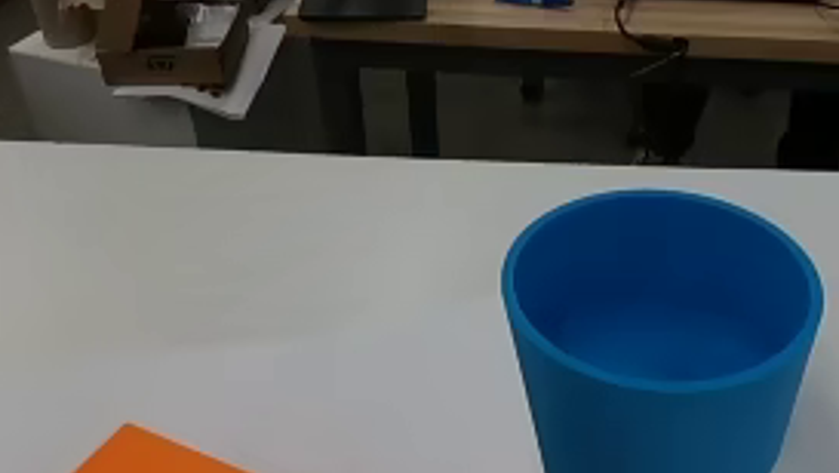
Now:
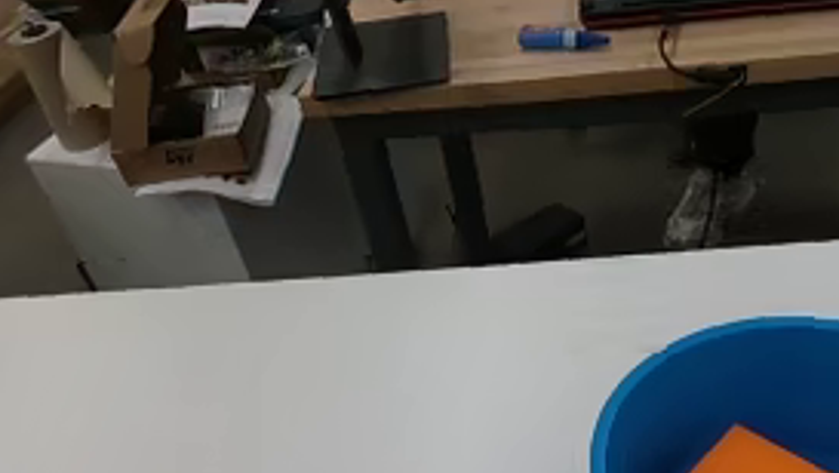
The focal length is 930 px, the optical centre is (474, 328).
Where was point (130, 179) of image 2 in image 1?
[109, 79]
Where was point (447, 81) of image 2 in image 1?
[423, 18]
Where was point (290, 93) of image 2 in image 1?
[270, 20]
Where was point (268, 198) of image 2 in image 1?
[239, 113]
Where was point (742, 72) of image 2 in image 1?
[684, 44]
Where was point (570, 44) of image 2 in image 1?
[537, 1]
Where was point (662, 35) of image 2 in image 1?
[619, 3]
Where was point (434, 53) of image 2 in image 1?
out of view
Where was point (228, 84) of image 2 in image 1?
[214, 2]
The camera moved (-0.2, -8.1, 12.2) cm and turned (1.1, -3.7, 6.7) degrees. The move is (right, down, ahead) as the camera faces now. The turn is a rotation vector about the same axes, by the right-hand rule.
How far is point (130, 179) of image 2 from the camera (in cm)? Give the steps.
In image 1: (109, 79)
Lens distortion: small
With the camera's turn undone = (109, 79) rotated by (-1.1, 3.7, -6.7) degrees = (153, 143)
Parallax in y = 143 - 179 = -36 px
Pixels from centre = 143 - 328 = -185 px
Depth = (focal length × move down - pixels from centre × move ahead) / parallax = (930 × (-8.1) - (-185) × 12.2) / (-36) = (-7533 - (-2257)) / (-36) = -5276 / (-36) = 146.6 cm
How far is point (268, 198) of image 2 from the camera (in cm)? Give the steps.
In image 1: (239, 113)
Lens distortion: small
With the camera's turn undone = (239, 113) rotated by (-1.1, 3.7, -6.7) degrees = (281, 160)
Parallax in y = 160 - 198 = -38 px
Pixels from centre = 160 - 328 = -168 px
Depth = (focal length × move down - pixels from centre × move ahead) / parallax = (930 × (-8.1) - (-168) × 12.2) / (-38) = (-7533 - (-2049.6)) / (-38) = -5483.4 / (-38) = 144.3 cm
